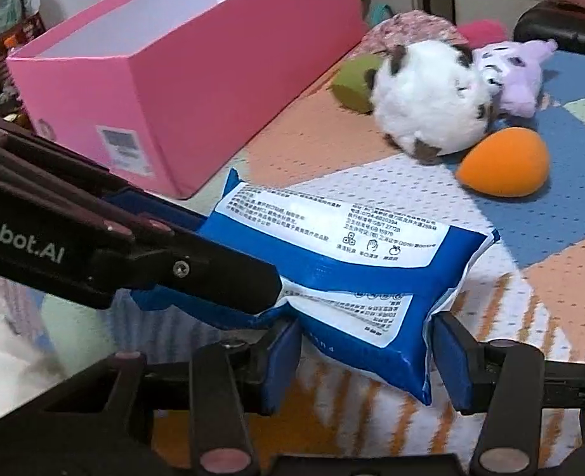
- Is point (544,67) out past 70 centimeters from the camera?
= no
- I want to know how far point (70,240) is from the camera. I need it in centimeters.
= 9.9
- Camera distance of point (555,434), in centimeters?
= 15.4
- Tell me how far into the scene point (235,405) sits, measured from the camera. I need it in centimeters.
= 7.8
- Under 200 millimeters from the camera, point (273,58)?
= no
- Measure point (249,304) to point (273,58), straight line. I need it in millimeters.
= 264
